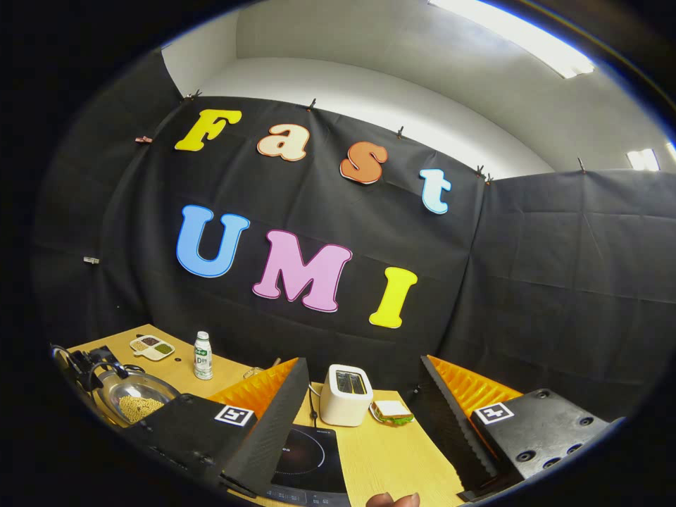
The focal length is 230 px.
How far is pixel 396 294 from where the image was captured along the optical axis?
1.068m

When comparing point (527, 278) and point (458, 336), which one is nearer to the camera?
point (527, 278)

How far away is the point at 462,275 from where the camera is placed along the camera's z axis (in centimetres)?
115.4

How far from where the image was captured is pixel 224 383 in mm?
597

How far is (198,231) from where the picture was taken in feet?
2.803

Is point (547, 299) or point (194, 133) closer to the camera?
point (547, 299)

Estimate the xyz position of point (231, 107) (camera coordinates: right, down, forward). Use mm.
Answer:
(-604, -882, 875)

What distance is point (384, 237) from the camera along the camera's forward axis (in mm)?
1082

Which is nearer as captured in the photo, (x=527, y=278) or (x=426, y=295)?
(x=527, y=278)

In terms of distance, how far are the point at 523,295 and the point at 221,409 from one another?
1181 mm

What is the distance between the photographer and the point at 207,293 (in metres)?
0.880

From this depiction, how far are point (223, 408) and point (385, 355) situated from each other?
1.140 m

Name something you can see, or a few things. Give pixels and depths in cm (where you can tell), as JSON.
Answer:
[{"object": "sandwich", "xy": [393, 411], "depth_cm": 60.0}, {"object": "pot", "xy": [136, 401]}, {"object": "toaster", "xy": [345, 395], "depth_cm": 53.8}, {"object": "cooktop", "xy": [308, 458]}]

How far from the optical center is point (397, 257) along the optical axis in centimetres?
108.8

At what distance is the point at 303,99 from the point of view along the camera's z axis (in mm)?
1056

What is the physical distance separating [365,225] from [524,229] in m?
0.866

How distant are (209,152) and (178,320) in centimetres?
88.5

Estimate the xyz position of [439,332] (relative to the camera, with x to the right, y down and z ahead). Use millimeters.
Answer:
(559, 500, 1104)
